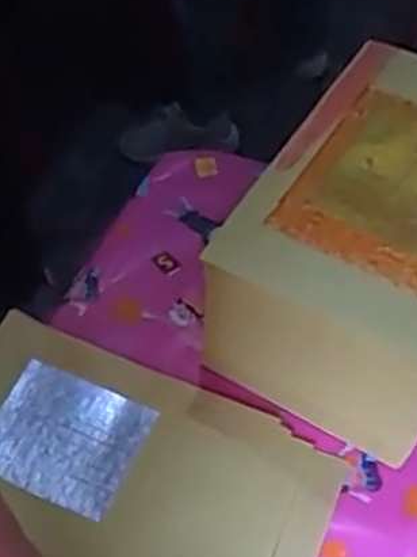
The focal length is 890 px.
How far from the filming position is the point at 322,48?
71.15 inches

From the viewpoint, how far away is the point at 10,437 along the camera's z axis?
24.38 inches

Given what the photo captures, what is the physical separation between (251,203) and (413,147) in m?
0.120

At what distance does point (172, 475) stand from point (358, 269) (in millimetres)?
188

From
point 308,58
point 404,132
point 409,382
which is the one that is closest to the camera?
point 409,382

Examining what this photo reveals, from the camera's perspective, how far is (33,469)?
60.4 centimetres

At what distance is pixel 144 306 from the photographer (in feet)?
2.261

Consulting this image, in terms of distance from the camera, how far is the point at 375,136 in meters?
0.607

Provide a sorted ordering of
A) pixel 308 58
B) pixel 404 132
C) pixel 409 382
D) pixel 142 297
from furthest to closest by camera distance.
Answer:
pixel 308 58, pixel 142 297, pixel 404 132, pixel 409 382

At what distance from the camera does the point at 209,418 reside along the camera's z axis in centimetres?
62.1

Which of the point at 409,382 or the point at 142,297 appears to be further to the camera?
the point at 142,297

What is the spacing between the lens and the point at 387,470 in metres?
0.608

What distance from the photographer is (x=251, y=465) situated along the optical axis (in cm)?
60.3

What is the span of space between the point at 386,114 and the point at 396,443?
0.223m

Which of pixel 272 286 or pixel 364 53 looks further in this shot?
pixel 364 53

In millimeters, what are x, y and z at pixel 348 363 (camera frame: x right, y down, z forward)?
(85, 52, 545)

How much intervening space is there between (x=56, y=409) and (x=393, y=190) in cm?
27.7

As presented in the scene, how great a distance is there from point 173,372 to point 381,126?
0.225 meters

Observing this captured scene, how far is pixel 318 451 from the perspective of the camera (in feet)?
2.011

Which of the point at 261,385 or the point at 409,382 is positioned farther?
the point at 261,385

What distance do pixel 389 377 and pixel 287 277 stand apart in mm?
84

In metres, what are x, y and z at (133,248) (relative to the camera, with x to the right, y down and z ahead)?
(-0.061, -0.024, 0.723)

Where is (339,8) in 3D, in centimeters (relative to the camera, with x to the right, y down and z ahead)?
(24.2, -50.0, 171.4)
